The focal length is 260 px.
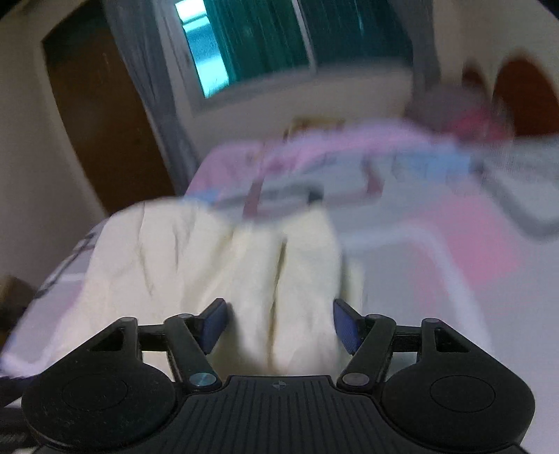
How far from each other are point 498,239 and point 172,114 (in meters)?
1.84

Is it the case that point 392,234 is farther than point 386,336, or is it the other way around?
point 392,234

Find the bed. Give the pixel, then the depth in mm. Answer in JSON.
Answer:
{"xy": [453, 265], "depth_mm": 244}

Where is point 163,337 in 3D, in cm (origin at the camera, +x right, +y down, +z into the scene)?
(-4.2, 3.5, 8.2)

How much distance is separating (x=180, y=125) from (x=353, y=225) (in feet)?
5.52

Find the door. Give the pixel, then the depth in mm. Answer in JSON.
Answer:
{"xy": [105, 115], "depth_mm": 1494}

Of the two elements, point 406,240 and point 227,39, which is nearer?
point 406,240

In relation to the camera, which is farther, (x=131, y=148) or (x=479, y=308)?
(x=131, y=148)

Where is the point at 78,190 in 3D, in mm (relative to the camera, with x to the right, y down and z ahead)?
(-1802, -443, 1770)

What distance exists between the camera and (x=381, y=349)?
70 millimetres

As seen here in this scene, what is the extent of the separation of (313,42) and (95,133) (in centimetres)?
178.6

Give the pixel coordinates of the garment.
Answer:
(217, 265)

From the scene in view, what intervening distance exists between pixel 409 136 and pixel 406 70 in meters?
1.34

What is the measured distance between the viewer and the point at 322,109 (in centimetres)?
160.4

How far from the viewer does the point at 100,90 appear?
4.496ft

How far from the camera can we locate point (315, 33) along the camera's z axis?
4.397ft

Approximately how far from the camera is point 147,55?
1190 millimetres

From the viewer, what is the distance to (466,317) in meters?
0.19

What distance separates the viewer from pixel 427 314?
0.21 metres

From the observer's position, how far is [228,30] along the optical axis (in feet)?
4.36
